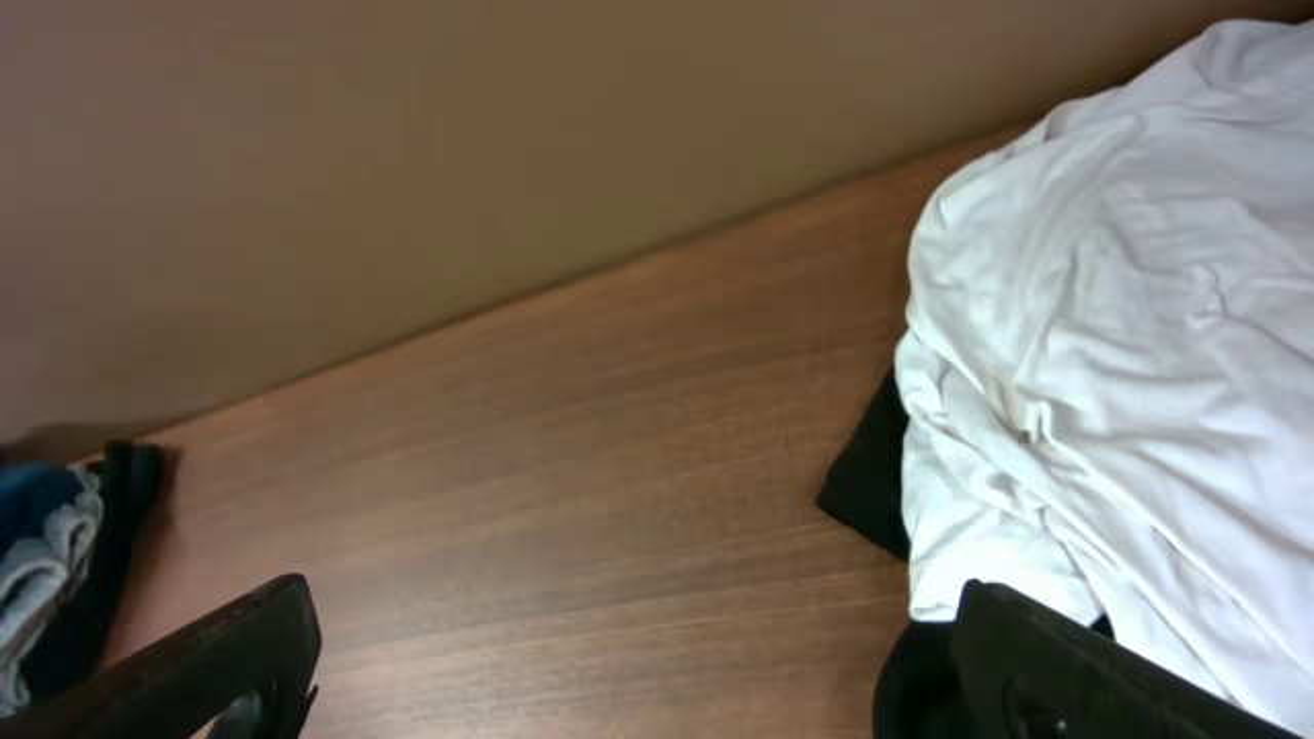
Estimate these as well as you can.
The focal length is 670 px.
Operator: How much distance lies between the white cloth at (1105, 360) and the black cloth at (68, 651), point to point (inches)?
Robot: 28.3
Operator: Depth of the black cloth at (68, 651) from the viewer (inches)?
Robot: 19.8
